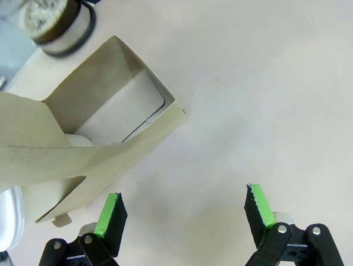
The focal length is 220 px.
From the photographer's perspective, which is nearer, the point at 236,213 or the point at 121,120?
the point at 236,213

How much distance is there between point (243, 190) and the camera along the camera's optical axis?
23.0cm

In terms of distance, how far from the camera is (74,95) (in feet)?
0.677

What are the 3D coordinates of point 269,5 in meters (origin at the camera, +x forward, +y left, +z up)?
(0.247, -0.130, 0.180)

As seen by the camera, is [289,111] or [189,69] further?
[189,69]

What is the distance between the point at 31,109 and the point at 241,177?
0.221m

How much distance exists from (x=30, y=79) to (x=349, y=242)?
550mm

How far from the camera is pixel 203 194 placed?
0.237 metres

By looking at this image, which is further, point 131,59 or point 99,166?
point 131,59

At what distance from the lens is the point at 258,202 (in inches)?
4.33

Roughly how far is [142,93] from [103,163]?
0.369 feet

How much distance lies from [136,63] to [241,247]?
24.8 centimetres

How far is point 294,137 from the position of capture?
0.225 m

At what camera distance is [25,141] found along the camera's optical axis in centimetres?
11.0

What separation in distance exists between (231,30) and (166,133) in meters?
0.158

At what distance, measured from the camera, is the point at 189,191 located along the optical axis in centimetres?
24.0

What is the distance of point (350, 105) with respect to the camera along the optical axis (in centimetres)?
21.5

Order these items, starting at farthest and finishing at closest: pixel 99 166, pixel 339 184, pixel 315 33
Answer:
pixel 315 33
pixel 339 184
pixel 99 166

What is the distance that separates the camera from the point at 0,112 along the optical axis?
0.102 m

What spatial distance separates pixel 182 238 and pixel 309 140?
0.191 metres

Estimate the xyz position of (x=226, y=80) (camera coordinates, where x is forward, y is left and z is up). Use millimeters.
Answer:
(246, -59, 62)

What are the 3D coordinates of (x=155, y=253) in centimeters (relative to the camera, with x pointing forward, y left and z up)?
(23.8, 2.6, -14.8)

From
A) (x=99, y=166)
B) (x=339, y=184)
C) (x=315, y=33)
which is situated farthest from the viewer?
(x=315, y=33)
